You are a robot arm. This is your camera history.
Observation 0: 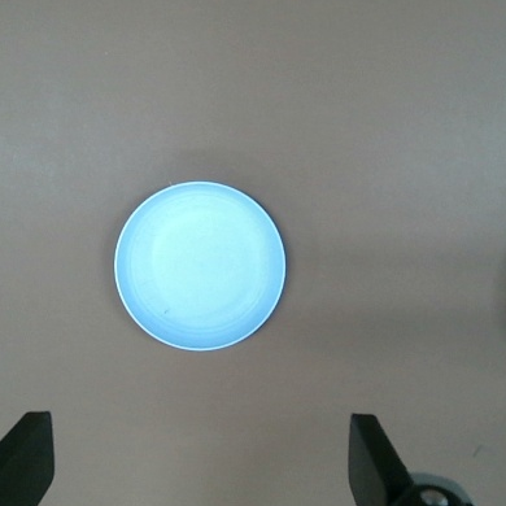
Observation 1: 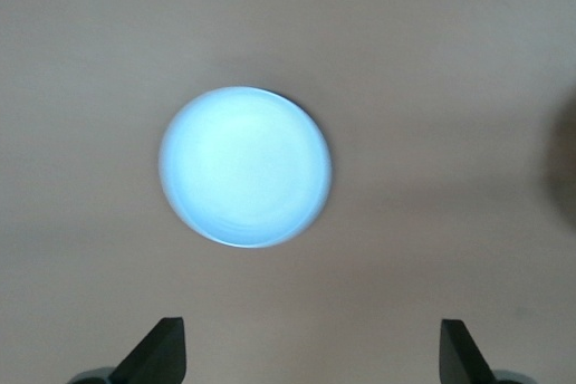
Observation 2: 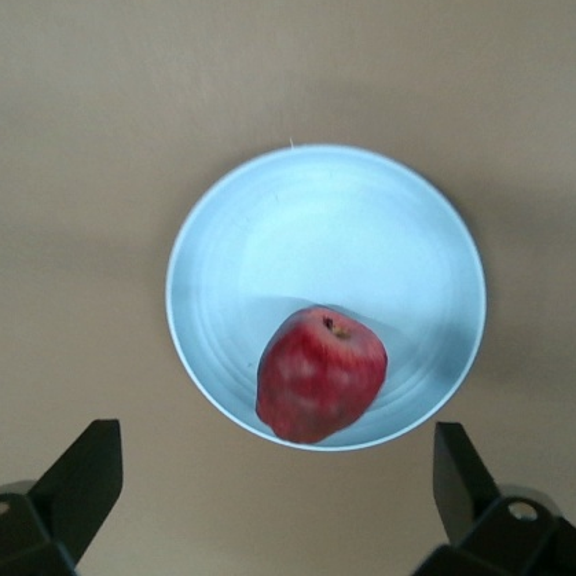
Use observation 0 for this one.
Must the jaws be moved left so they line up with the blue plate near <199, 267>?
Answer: yes
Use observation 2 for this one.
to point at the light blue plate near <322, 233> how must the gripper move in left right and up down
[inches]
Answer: right: 1 inch, up: 2 inches
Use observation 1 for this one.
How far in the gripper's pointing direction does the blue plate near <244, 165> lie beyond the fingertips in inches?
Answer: 15 inches
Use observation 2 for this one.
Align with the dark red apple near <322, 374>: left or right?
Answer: right
